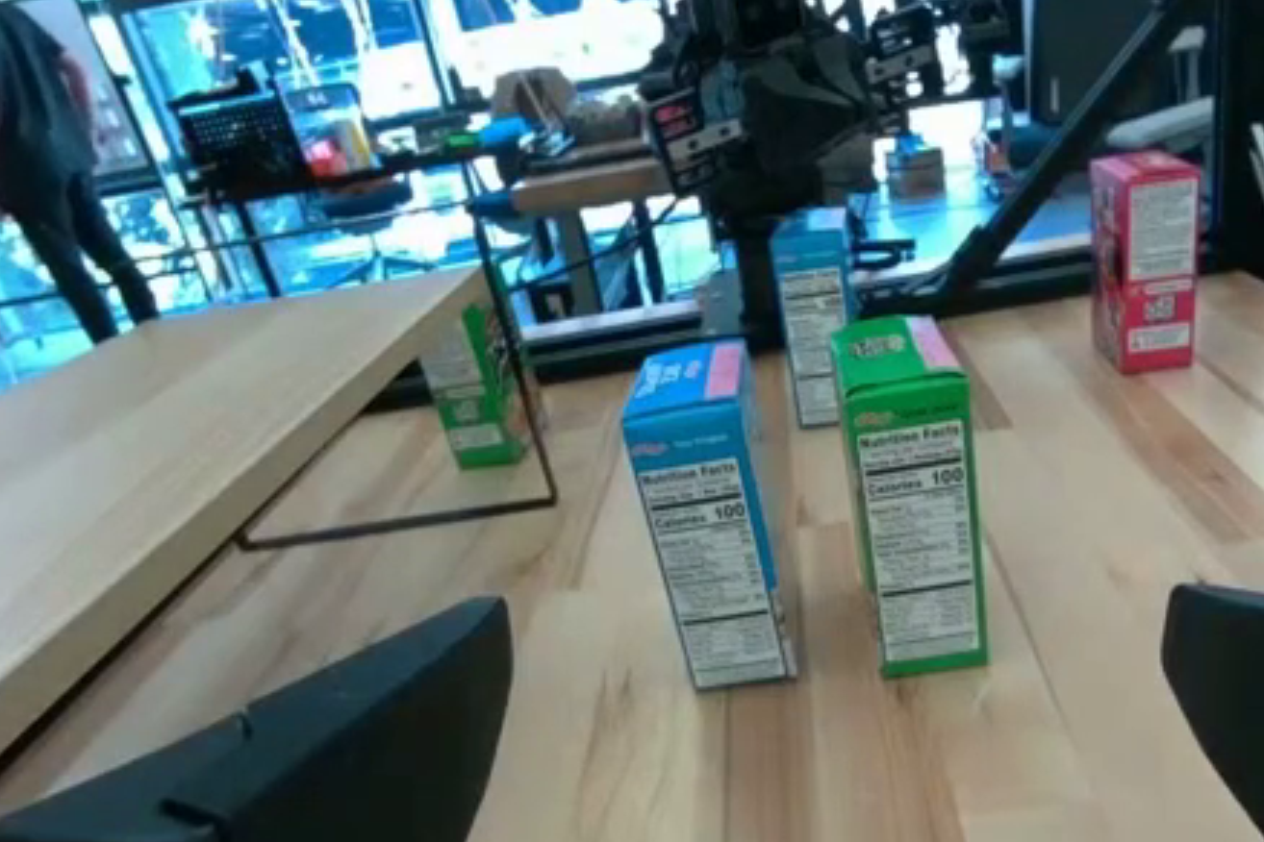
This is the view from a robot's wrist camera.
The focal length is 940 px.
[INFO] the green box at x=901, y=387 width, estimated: 4.4 centimeters
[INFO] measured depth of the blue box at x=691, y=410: 33.8 centimeters
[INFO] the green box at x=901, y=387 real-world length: 14.1 centimeters
